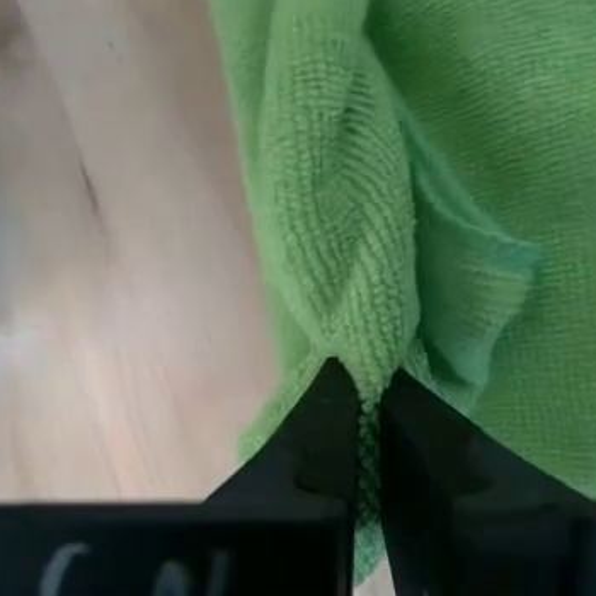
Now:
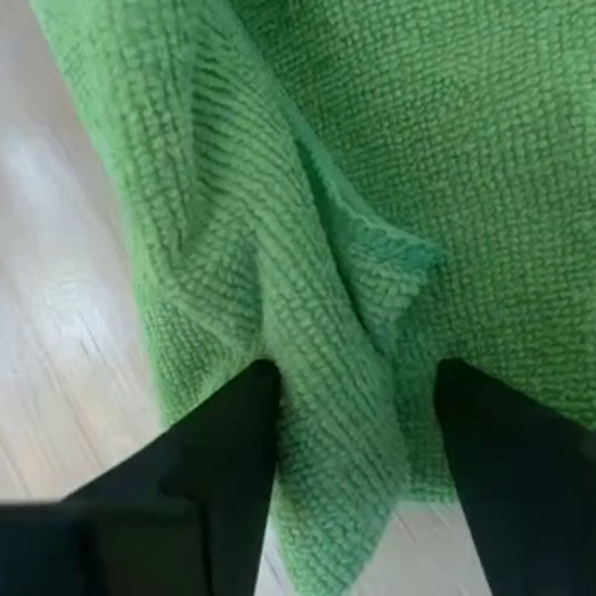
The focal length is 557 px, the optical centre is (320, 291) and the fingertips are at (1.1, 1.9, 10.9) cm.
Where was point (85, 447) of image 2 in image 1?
[184, 443]
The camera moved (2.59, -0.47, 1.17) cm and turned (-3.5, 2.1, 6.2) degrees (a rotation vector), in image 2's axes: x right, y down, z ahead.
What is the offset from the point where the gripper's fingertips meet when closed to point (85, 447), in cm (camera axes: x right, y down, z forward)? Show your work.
In image 1: (184, 443)
Lens distortion: small
Corrected for the turn = (184, 443) rotated by (3.5, -2.1, -6.2) degrees = (180, 423)
Shift in x = 180 - 85 = 95 px
Pixels from centre = 180 - 320 = -140 px
Depth = (focal length × move right - pixels from centre × move ahead) / shift = (557 × 2.59 - (-140) × 1.17) / 95 = (1442.63 - (-163.8)) / 95 = 1606.43 / 95 = 16.9 cm
Right of the camera = (x - centre x) × depth / focal length = (85 - 320) × 16.9 / 557 = -7.1 cm
Down from the camera = (y - centre y) × depth / focal length = (447 - 291) × 16.9 / 557 = 4.7 cm
From the fingertips = (right, down, depth) - fingertips = (-7.1, 4.7, 16.9) - (1.1, 1.9, 10.9) = (-8.2, 2.8, 6.0) cm
Between the fingers? no
